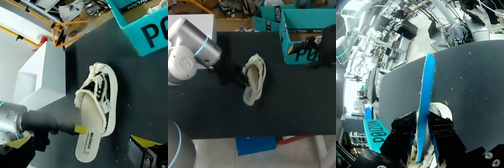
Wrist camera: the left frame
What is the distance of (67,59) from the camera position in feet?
2.345

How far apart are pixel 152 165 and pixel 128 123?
33.0 centimetres

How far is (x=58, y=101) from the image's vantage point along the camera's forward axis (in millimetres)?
646

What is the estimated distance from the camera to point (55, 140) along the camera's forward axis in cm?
56.7

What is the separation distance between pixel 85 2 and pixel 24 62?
136.0cm

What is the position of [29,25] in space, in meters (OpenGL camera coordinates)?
(-0.956, 1.061, -1.977)

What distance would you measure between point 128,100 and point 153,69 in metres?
0.131

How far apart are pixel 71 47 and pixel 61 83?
0.762 feet

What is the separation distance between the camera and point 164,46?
13.97 inches

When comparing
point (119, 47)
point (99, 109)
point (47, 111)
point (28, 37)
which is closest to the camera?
point (99, 109)

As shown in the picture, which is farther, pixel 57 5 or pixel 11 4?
pixel 57 5

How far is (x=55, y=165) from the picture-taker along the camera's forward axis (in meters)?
0.514

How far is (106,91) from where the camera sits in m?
0.406

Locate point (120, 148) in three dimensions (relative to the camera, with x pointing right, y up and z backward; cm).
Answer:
(11.6, -19.8, -35.4)

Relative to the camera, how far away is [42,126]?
33.1cm

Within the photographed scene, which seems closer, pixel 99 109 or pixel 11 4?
pixel 99 109

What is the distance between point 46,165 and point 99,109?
473 mm

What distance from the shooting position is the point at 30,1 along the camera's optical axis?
197.3cm

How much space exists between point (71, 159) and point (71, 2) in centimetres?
239.7

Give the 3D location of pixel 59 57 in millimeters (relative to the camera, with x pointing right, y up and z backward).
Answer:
(-135, 147, -692)

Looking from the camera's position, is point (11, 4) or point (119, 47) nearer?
point (119, 47)

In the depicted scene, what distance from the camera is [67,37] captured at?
7.268 feet

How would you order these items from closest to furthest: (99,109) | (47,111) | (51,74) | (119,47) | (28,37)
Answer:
(99,109) → (119,47) → (51,74) → (47,111) → (28,37)
